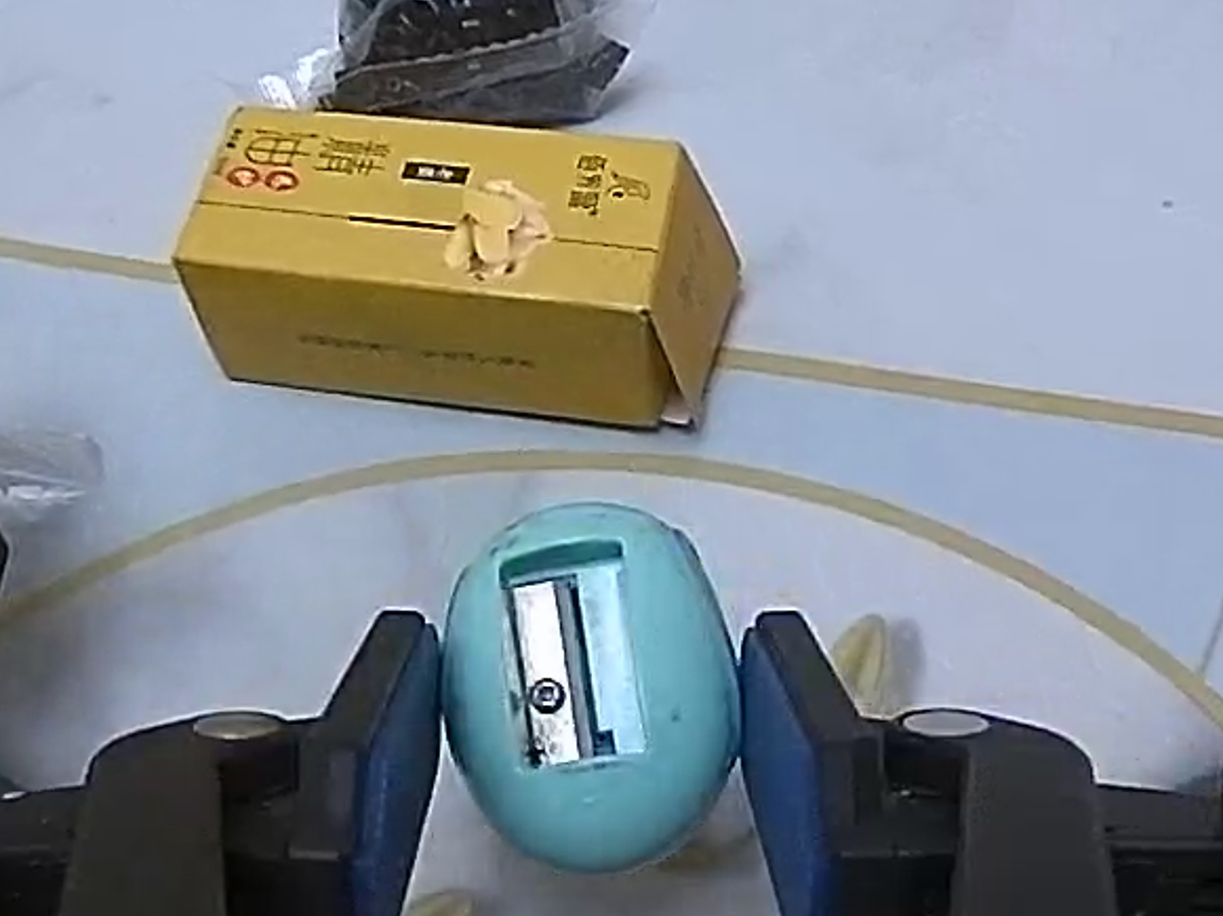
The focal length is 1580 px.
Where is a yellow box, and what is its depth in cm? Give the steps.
Pixel: (550, 272)
Edge pixels: (439, 401), (473, 128)
Span in pixels = √((473 - 439)² + (401 - 128)²) = 275 px
Real span ≈ 4.0 cm
Depth = focal length · real span / span in pixels = 1580 · 4.0 / 275 = 23.0 cm
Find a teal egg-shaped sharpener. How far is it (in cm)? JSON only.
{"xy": [584, 653], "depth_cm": 13.7}
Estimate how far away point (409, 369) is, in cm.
22.7
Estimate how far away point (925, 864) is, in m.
0.10
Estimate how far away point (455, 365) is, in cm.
22.4
